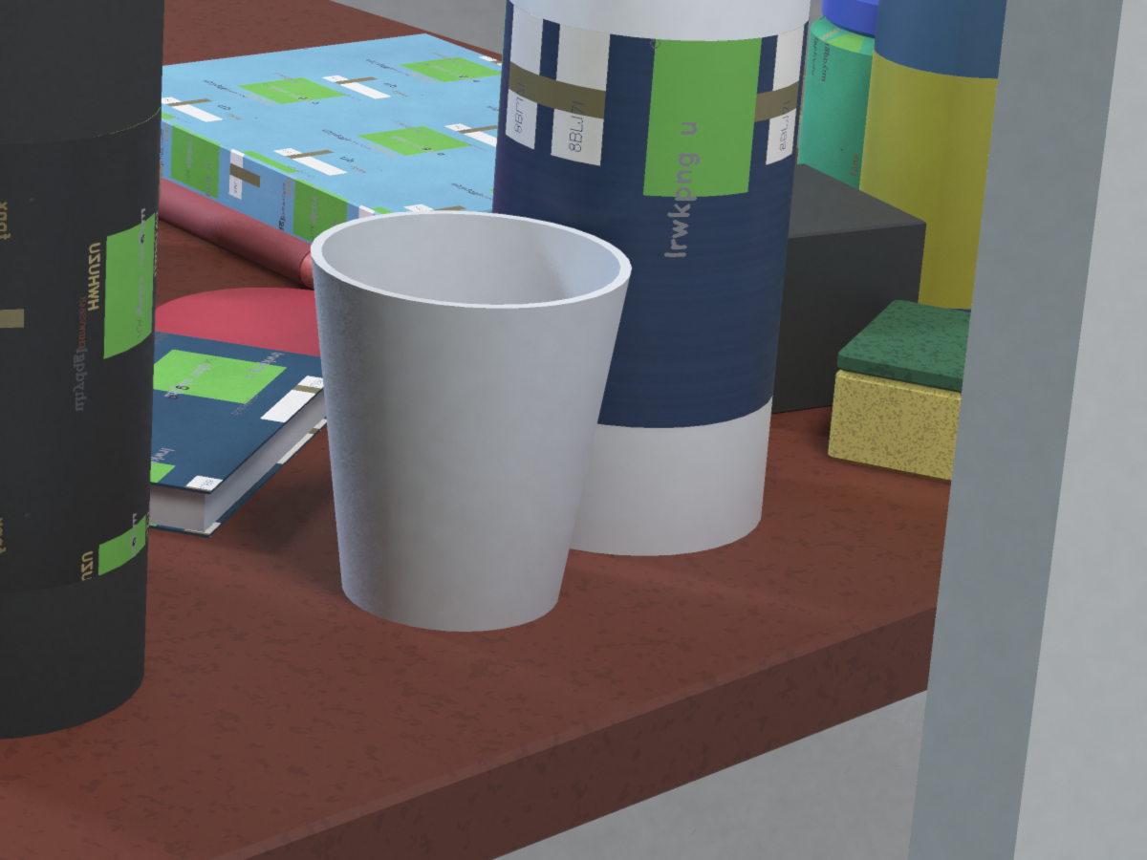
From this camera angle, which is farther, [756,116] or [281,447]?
[281,447]

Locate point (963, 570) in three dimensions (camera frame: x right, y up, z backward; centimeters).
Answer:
(5.9, -2.1, -52.4)

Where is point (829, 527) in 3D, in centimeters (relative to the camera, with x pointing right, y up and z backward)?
(7.7, -3.0, -104.4)

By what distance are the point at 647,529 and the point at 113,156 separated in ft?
0.793

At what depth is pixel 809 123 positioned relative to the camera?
1283mm

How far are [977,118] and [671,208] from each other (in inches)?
9.51

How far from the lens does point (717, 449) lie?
1.010 meters

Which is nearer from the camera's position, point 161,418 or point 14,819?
point 14,819

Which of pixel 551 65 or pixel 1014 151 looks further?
pixel 551 65

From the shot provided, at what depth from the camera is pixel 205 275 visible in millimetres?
1233

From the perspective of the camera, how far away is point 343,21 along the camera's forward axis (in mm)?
1609

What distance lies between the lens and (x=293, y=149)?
1.286 metres

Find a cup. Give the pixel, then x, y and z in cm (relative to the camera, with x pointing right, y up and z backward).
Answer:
(461, 406), at (-3.0, 0.6, -91.8)

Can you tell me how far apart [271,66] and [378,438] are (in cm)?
49.8

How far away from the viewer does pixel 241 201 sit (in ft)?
4.204

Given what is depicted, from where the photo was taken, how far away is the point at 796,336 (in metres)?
1.130

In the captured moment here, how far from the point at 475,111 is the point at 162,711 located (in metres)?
0.512

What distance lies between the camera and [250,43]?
5.108ft
